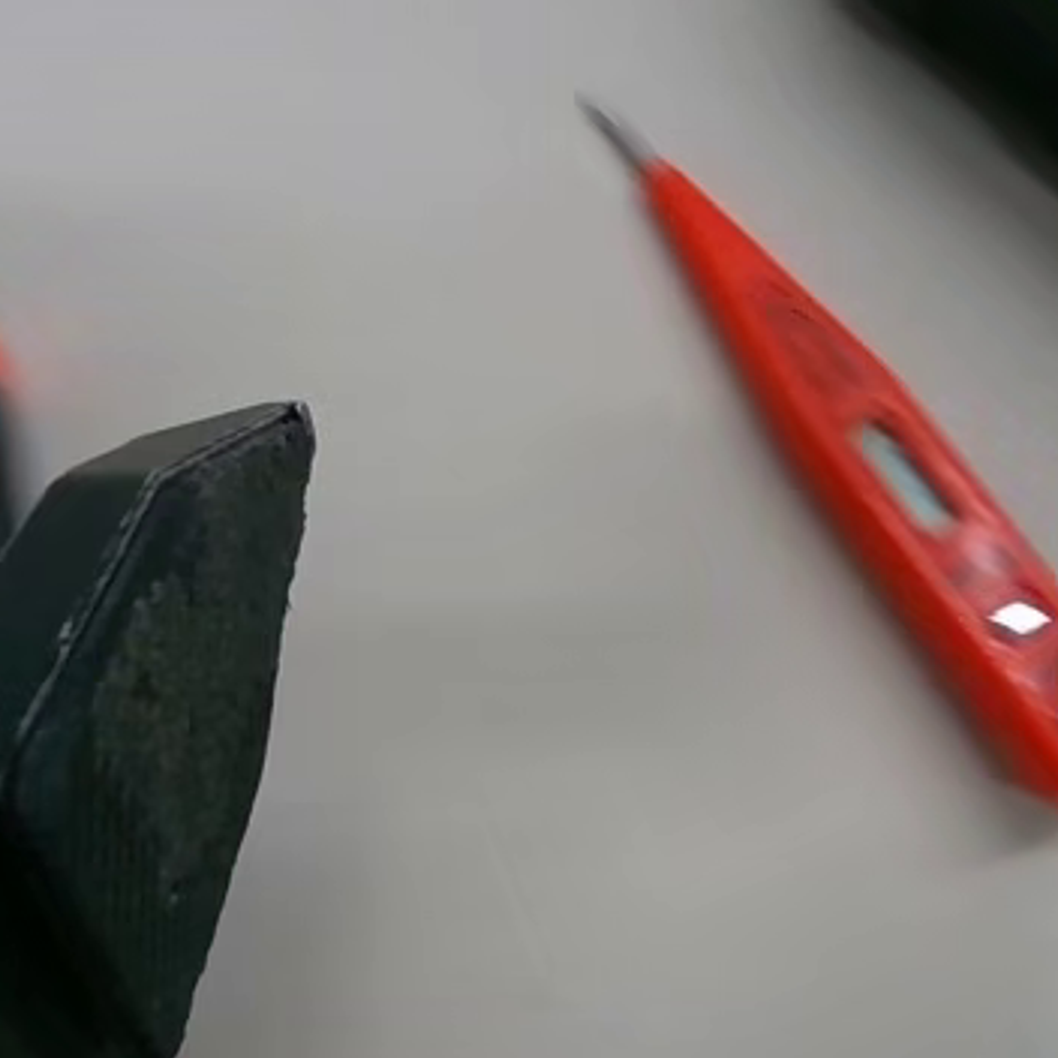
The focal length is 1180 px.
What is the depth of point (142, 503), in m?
0.069
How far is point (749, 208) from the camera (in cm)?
20.2
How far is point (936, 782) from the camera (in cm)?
15.5
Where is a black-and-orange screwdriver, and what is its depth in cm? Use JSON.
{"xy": [1041, 686], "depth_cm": 15.7}
